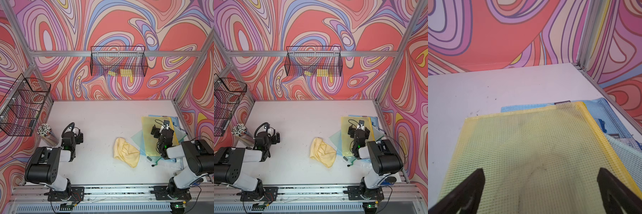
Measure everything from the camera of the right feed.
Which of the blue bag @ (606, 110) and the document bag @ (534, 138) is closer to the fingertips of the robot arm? The document bag.
